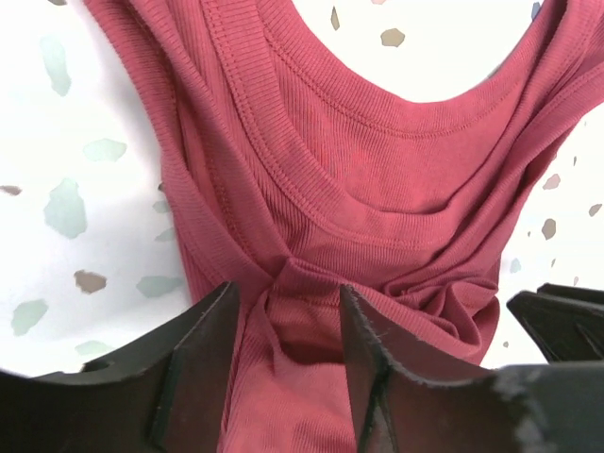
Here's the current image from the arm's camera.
Q: Give the straight-line distance between the red cloth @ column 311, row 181 and the tool tip.
(1) 7.2 centimeters
(2) 3.1 centimeters
(3) 4.7 centimeters
(4) 2.0 centimeters
A: 3
